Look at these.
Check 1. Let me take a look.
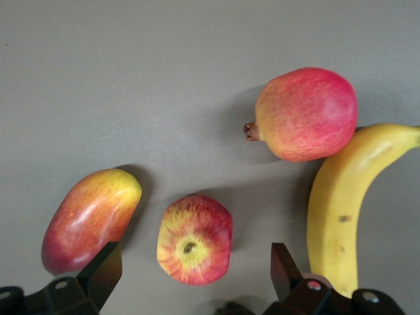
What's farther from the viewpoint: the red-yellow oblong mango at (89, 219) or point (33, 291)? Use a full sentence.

Looking at the red-yellow oblong mango at (89, 219) and point (33, 291), the one further back is point (33, 291).

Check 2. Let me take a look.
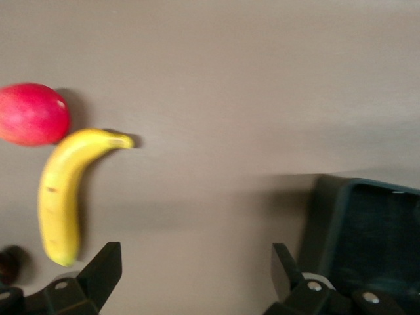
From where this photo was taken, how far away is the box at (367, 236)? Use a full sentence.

The camera is separated from the box at (367, 236) by 11.8in.

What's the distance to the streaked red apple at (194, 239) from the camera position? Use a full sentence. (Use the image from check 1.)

The photo places the streaked red apple at (194, 239) at a depth of 8.0in.

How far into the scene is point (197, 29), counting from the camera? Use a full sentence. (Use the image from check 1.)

In camera coordinates, point (197, 29) has a depth of 9.6in.

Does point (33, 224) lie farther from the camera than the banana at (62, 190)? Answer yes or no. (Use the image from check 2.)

yes

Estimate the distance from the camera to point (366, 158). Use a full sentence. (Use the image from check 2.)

The scene depth at point (366, 158) is 11.6in.

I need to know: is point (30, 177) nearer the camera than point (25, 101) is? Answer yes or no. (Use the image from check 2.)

no

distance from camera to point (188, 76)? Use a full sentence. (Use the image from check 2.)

The camera sees point (188, 76) at a depth of 12.2in.

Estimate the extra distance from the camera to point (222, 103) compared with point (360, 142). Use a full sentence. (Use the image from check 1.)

The front-to-back separation from point (360, 142) back to point (222, 103) is 1.5in.

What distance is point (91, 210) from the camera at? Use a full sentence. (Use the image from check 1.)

The camera sees point (91, 210) at a depth of 8.6in.

